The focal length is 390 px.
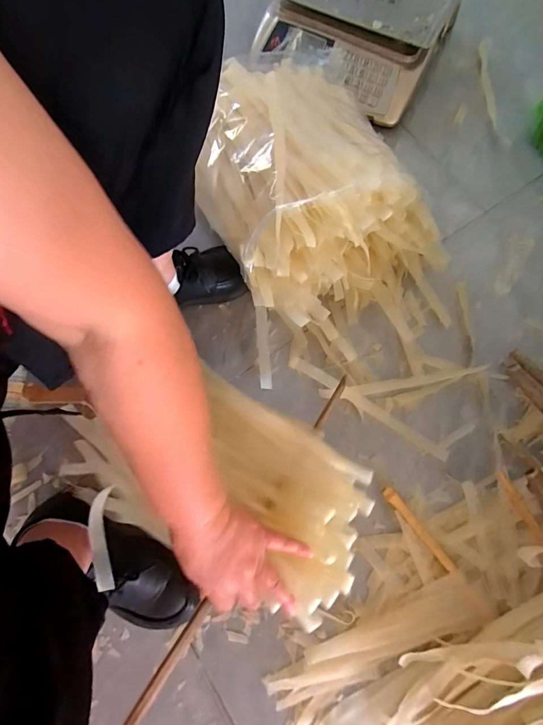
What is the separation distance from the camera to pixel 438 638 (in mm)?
517

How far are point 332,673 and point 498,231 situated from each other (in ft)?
2.48

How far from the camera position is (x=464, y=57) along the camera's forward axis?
0.78m

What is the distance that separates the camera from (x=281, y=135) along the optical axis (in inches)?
20.37

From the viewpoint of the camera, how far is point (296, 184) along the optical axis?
0.49 m

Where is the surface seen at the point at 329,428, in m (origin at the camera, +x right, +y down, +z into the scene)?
(0.096, 0.101, 0.624)

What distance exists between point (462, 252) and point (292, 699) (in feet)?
2.37

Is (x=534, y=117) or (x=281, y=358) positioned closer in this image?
(x=281, y=358)

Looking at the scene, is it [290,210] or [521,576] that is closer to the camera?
[290,210]

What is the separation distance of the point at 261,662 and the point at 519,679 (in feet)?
1.02

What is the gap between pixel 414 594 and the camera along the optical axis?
54.6 centimetres

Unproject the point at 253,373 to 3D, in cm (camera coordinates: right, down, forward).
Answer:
(-2.6, 1.4, 63.5)

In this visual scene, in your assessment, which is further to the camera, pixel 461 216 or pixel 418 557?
pixel 461 216

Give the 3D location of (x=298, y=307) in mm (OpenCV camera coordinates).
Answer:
(43, -86, 574)

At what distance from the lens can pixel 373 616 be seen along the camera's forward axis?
1.782 ft

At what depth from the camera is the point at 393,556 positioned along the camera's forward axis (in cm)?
56.5

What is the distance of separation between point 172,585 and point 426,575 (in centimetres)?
34.3

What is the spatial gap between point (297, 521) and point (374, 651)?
24.0 centimetres

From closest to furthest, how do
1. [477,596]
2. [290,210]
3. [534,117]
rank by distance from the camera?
[290,210]
[477,596]
[534,117]

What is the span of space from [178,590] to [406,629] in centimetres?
30.3

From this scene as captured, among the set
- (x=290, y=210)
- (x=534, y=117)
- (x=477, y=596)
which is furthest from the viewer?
(x=534, y=117)

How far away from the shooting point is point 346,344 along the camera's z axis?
0.62 meters

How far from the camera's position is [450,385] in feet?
2.00
